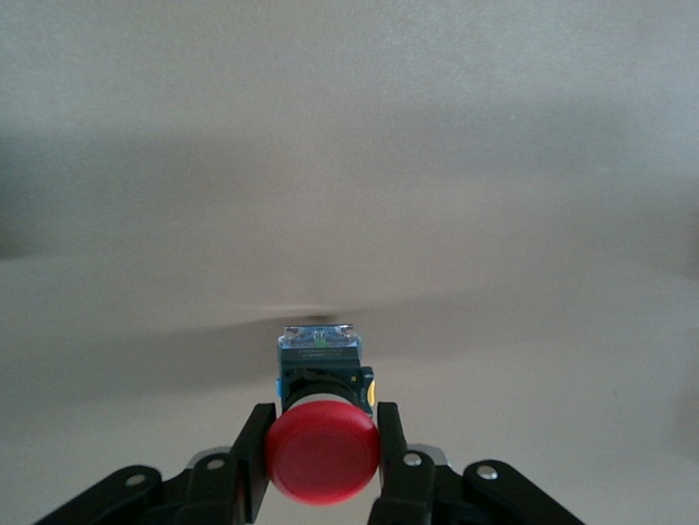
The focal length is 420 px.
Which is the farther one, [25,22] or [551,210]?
[551,210]

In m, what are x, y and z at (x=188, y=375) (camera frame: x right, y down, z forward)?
(-0.086, 0.056, 0.220)

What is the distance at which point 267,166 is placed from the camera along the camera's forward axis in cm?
18.8

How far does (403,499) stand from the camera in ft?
0.306

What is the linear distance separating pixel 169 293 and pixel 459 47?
173 millimetres

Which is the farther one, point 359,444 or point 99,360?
point 99,360

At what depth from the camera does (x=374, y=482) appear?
269 millimetres

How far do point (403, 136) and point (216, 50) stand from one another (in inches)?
3.37

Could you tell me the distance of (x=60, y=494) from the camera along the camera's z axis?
235 mm

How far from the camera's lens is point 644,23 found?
0.625 feet

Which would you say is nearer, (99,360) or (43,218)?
(43,218)

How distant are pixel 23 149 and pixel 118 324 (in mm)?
85

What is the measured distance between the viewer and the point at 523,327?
24.2 cm

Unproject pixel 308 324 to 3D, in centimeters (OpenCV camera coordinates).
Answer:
(-2.3, 2.9, 22.0)

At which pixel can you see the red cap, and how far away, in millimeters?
[324, 453], 134 millimeters

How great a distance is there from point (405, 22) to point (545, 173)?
0.323 feet

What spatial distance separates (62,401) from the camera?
0.702ft

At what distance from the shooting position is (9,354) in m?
0.201
